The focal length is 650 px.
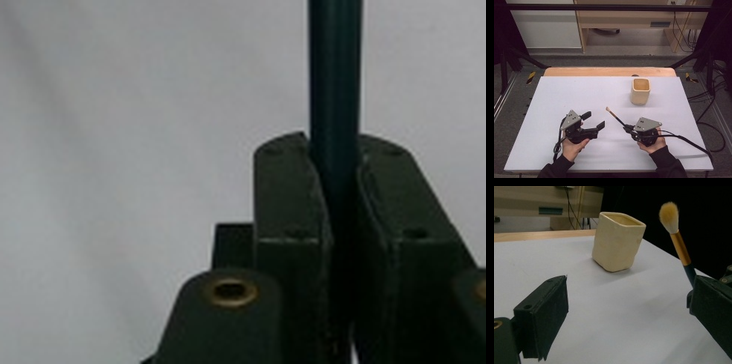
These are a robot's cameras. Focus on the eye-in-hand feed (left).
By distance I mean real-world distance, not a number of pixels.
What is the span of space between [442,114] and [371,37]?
1.84 inches

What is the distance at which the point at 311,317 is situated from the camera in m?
0.07

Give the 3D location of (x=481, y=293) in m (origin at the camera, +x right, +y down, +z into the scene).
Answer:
(0.025, 0.012, 0.067)

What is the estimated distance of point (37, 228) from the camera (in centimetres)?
19.2

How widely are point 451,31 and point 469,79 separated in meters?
0.03

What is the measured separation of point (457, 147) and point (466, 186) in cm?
1.7

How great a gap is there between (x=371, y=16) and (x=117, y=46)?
0.351ft

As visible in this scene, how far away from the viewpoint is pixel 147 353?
0.17m

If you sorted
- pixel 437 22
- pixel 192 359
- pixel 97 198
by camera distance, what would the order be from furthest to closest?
pixel 437 22 > pixel 97 198 > pixel 192 359

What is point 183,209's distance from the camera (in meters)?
0.20

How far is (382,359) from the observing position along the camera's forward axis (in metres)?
0.08

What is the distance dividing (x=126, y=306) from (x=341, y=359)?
104mm

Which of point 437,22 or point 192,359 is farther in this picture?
point 437,22

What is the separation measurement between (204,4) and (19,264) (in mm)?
132

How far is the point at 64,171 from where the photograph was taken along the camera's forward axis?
206 millimetres

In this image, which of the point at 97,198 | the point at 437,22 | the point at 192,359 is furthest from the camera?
the point at 437,22

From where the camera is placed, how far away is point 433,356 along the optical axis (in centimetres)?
7.5

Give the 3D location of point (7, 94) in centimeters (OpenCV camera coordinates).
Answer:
(-8.0, -3.0, 22.3)

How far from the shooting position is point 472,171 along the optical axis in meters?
0.22

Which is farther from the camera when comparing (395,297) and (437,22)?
(437,22)

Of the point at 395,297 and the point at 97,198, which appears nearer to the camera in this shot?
the point at 395,297

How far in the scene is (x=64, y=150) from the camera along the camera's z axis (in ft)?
0.69

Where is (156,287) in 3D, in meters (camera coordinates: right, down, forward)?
(-0.024, 0.029, 0.185)
